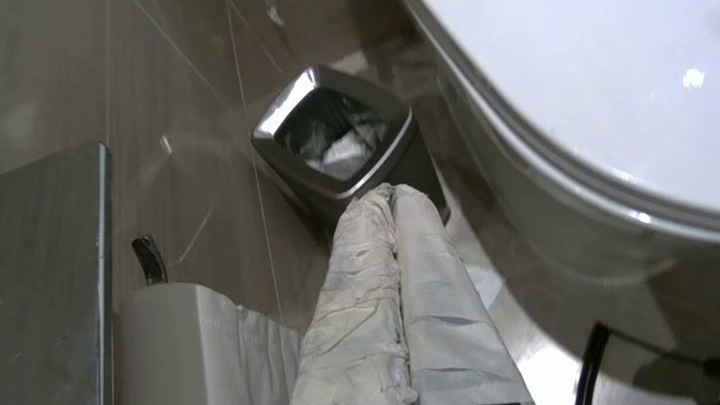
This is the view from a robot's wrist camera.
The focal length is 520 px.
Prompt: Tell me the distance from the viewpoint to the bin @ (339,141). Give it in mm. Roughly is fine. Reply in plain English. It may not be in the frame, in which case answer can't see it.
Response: Maybe 841 mm.

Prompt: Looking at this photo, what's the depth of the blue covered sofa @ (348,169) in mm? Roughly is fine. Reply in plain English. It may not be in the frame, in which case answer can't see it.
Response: can't see it

